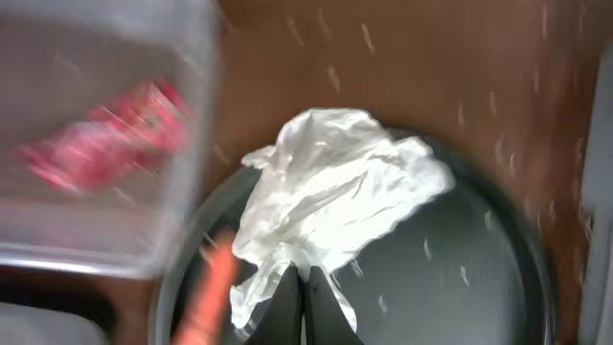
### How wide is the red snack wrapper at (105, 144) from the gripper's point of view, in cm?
6.5 cm

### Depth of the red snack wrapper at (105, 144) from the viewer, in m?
0.265 m

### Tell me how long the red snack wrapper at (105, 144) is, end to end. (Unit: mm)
139 mm

